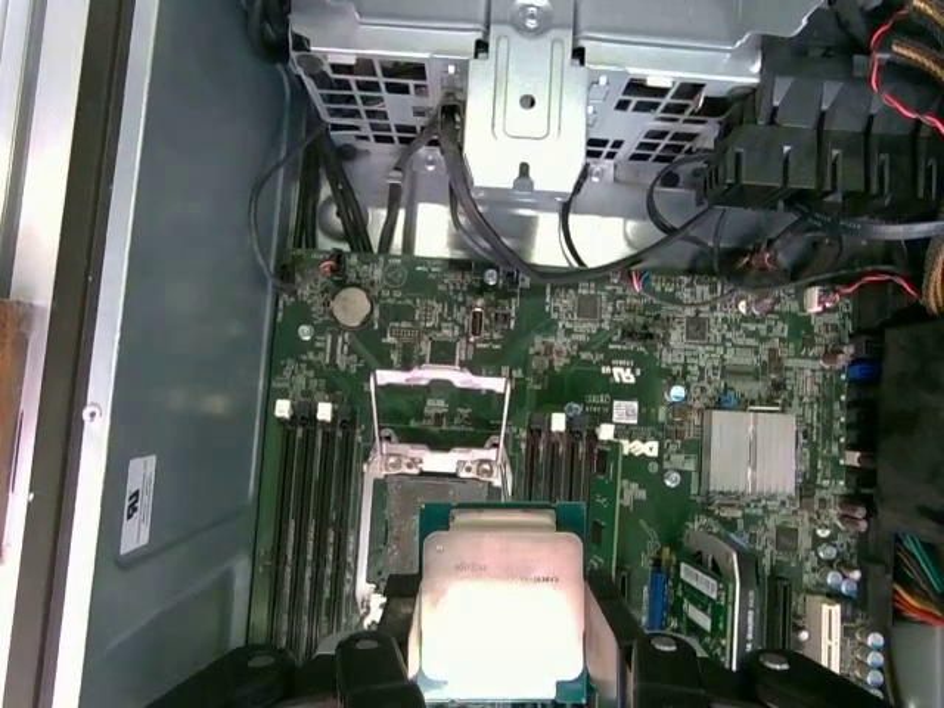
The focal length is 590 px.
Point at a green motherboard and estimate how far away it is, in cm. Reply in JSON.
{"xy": [627, 382], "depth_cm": 30.5}
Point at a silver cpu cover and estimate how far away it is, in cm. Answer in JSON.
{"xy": [496, 634], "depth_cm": 14.9}
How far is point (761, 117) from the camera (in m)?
0.238
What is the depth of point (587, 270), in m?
0.304
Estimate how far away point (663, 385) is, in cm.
30.5
